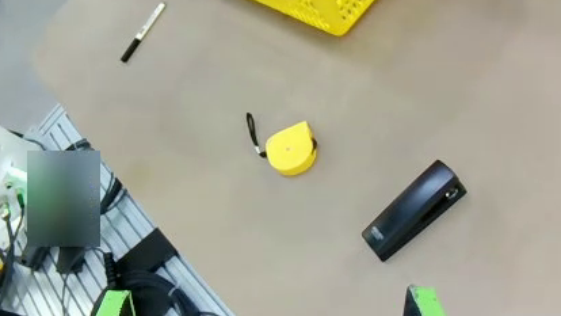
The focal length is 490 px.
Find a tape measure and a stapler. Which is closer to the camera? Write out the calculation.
Tape measure: at (292, 148), depth ≈ 59.3 cm
Stapler: at (435, 189), depth ≈ 46.8 cm
Compare the depths: 46.8 < 59.3
Closer to the camera: stapler
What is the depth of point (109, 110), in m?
0.816
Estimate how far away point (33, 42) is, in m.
2.824
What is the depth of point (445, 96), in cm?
56.2
